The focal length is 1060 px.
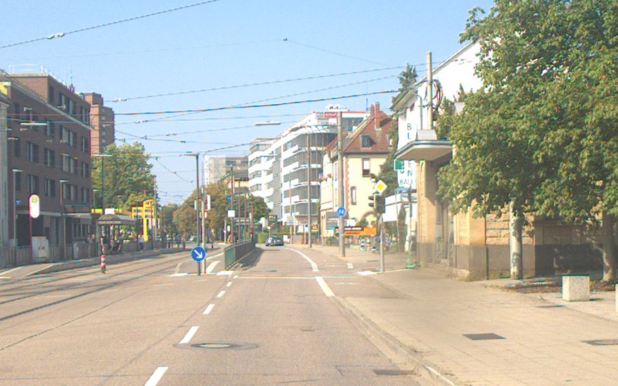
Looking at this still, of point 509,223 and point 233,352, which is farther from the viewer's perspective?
point 509,223

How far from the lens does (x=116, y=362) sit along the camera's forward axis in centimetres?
1364

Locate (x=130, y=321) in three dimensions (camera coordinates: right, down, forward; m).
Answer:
(-3.44, 2.37, 20.40)

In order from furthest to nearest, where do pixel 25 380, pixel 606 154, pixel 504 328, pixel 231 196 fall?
pixel 231 196 → pixel 606 154 → pixel 504 328 → pixel 25 380

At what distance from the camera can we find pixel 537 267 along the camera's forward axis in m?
32.9

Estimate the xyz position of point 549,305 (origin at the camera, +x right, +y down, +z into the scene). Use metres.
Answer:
(4.94, 2.19, 21.72)

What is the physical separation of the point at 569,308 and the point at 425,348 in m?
7.28

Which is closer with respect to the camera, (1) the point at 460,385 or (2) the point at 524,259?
(1) the point at 460,385

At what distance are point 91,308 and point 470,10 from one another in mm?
12141

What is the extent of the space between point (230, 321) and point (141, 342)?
13.1 ft

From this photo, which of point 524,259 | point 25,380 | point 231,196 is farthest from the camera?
point 231,196

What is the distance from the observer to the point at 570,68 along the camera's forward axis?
26.3 metres

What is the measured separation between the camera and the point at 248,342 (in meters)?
16.0

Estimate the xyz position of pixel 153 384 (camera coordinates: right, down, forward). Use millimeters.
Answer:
(-1691, 1978, 11449)

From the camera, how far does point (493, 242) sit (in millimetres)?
32812

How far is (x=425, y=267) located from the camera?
41.5 m

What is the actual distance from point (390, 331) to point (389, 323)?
1.54 metres

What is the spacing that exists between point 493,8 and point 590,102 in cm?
384

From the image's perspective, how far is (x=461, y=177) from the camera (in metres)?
26.9

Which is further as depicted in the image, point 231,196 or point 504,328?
point 231,196

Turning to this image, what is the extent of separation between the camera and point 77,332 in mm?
18267

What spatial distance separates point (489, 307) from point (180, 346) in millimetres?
8232

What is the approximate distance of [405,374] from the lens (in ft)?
41.6
